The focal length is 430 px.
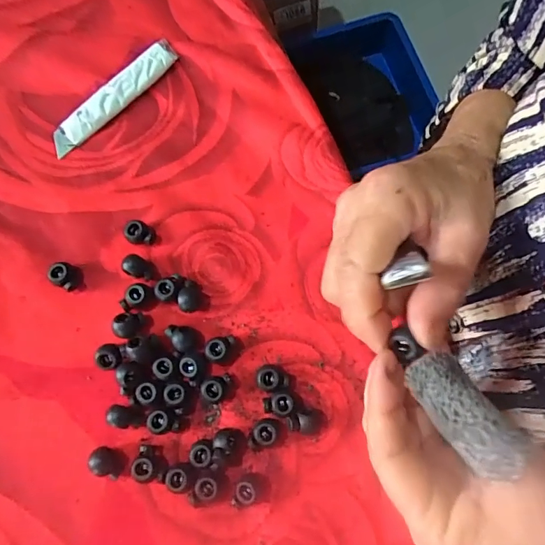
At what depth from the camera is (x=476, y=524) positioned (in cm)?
17.0

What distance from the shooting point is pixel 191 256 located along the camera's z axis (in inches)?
10.80

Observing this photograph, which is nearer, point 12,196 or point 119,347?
point 119,347

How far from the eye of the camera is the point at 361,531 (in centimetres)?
23.3

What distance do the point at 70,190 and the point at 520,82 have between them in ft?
0.975

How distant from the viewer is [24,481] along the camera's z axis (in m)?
0.250

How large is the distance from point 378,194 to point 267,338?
0.117 metres

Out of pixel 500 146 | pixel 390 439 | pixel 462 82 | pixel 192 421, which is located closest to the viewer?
pixel 390 439

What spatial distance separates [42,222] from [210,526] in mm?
215

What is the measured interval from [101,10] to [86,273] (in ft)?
0.677

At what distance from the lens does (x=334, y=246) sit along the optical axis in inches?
8.05

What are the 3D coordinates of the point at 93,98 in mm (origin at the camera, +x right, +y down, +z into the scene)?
(-124, -121, 296)

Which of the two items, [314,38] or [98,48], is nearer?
[98,48]

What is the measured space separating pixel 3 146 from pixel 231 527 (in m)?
0.288

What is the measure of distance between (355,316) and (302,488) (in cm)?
11.8

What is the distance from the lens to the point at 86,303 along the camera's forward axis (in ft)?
0.887

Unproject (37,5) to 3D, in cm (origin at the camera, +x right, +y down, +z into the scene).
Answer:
(-18.0, -20.5, 32.7)

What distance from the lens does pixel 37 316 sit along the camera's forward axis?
26.9 cm

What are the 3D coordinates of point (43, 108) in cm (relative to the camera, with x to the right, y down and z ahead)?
(-16.5, -11.8, 30.9)

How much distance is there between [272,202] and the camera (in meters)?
0.282

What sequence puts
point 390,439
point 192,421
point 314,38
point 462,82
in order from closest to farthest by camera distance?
point 390,439 < point 192,421 < point 462,82 < point 314,38

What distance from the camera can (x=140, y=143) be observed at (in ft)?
0.974
